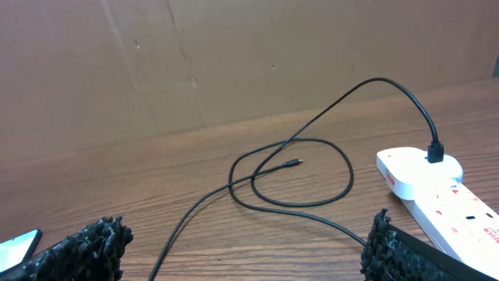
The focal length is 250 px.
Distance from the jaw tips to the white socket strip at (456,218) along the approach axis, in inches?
In the pointing direction, the distance still to close between the jaws and the white socket strip at (456,218) is 4.7in.
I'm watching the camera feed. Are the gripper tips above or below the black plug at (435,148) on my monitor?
In the picture, the gripper tips are below the black plug at (435,148).
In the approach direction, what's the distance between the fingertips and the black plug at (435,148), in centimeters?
Looking down the gripper's axis, the fingertips are behind the black plug at (435,148) by 16.9cm.
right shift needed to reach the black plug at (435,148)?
yes
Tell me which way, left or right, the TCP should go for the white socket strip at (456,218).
To grasp the white socket strip at (456,218), the jaws have to slide right.
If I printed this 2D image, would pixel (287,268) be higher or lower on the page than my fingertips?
In the 2D image, pixel (287,268) appears lower than the fingertips.
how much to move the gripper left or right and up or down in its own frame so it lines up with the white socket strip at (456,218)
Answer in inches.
The alignment correction needed for the white socket strip at (456,218) in gripper coordinates is 8.0in to the right and 4.0in down.
